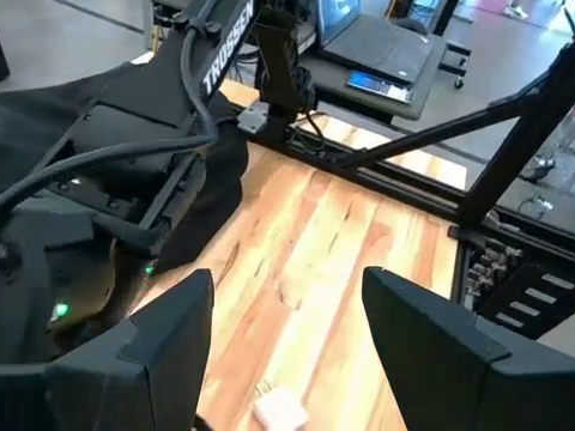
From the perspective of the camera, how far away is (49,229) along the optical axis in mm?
161

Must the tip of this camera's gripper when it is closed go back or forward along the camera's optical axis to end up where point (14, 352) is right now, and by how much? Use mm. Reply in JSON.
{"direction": "forward", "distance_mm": 36}

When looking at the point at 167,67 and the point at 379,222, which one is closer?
the point at 167,67

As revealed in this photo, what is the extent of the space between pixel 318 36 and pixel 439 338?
3.533 ft

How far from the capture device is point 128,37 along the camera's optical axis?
2.76m

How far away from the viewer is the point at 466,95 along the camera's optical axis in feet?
9.23

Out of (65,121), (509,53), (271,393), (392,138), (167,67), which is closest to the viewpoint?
(167,67)

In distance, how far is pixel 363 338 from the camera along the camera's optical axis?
0.50m

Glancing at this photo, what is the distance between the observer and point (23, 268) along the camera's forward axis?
15.1 cm

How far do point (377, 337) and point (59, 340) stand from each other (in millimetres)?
139

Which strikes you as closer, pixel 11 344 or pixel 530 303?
pixel 11 344

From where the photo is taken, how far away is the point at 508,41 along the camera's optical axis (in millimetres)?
3762

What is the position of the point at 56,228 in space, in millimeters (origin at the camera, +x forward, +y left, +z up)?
(164, 102, -6)

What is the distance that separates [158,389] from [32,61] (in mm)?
2930

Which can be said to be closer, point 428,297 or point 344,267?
point 428,297

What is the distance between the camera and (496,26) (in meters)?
3.98

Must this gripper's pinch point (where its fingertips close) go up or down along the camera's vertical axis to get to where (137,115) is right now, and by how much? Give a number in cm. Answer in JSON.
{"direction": "up", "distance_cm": 8.0}

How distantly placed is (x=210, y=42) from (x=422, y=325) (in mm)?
247

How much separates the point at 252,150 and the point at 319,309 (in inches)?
13.33

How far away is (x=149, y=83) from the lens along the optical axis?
239 mm

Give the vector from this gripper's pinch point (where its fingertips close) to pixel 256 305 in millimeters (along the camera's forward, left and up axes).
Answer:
(390, 42, -97)

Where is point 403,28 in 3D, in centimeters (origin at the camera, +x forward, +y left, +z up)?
(123.4, -35.6, 58.1)

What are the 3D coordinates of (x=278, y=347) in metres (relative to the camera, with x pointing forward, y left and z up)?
(0.467, 0.012, -0.160)

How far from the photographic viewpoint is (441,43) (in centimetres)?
121.9

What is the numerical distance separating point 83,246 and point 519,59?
13.579ft

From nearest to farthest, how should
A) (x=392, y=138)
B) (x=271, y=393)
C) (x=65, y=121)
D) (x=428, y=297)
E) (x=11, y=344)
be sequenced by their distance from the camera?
1. (x=428, y=297)
2. (x=11, y=344)
3. (x=271, y=393)
4. (x=65, y=121)
5. (x=392, y=138)

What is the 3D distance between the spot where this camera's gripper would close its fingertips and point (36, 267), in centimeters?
11.4
